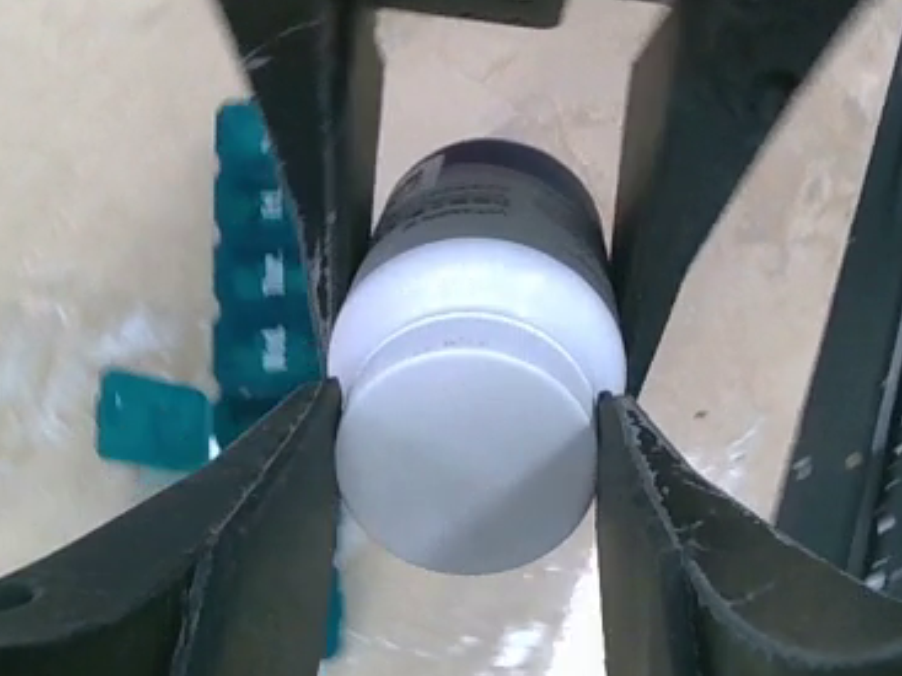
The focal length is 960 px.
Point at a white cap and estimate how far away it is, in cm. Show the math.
Position in the image: (468, 441)
Opposite edges: (465, 315), (465, 573)
Apparent span = 573 − 315 = 258 px
Real span ≈ 4.0 cm
Distance = focal length × real span / apparent span = 960 × 4.0 / 258 = 14.9 cm
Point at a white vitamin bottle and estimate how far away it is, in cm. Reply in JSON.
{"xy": [473, 342], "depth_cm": 13.4}
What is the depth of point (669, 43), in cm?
15.9
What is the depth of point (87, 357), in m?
0.330
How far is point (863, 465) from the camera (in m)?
0.380
